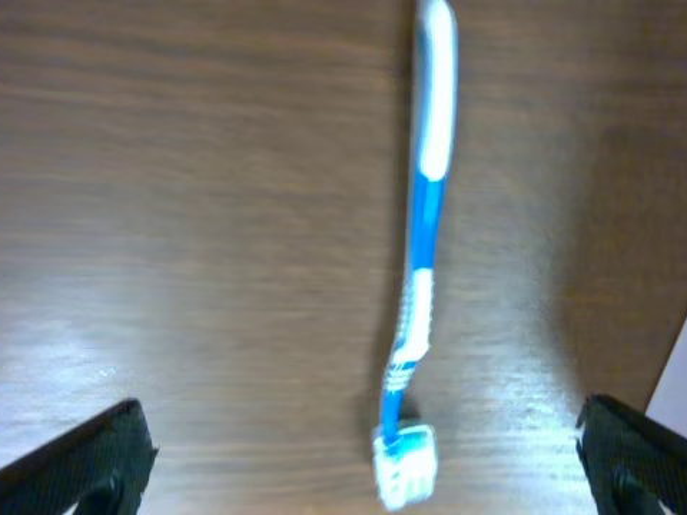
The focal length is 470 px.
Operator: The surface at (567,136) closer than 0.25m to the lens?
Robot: Yes.
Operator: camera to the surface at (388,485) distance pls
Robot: I'd estimate 0.198m.
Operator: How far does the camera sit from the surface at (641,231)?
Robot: Its depth is about 0.159m.
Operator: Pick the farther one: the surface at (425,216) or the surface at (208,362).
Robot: The surface at (208,362) is the farther one.
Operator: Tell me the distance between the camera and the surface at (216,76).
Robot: Somewhere near 0.142m.
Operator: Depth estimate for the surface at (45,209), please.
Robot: I'd estimate 0.159m.
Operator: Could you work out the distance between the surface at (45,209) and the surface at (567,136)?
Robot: About 0.174m.
